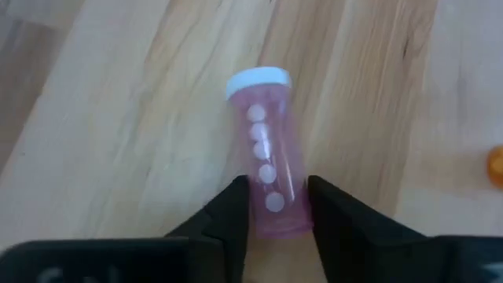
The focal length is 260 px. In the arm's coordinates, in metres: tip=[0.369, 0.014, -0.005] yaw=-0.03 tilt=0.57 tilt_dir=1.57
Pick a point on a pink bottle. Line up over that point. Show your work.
Pink bottle: at (269, 161)
Spot straight below the gripper: (277, 188)
Gap right in the image ~ -0.004 m
Gap up in the image ~ 0.009 m
Image right, in the arm's axes = (cos(yaw), sin(yaw)) = (cos(-0.03), sin(-0.03)) = (1.000, -0.030)
Image up, in the arm's axes = (-sin(yaw), cos(yaw)) = (0.030, 1.000)
Move = gap right * image right + gap up * image up = -0.004 * (1.000, -0.030) + 0.009 * (0.030, 1.000) = (-0.004, 0.009) m
New position = tip + move = (0.369, 0.014) + (-0.004, 0.009) = (0.365, 0.023) m
Length of the move = sqrt((-0.004)**2 + 0.009**2) = 0.010 m
Lined up to begin with (within 0.02 m)? 0.010 < 0.02, so yes
